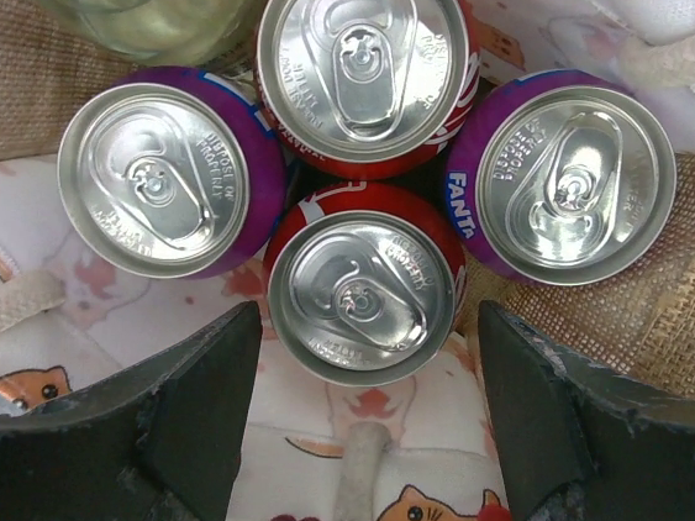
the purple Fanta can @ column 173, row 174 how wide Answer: The estimated width of the purple Fanta can @ column 173, row 174 is 6.2cm.
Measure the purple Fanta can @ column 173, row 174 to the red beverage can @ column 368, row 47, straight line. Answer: distance from the purple Fanta can @ column 173, row 174 to the red beverage can @ column 368, row 47 is roughly 6.2cm
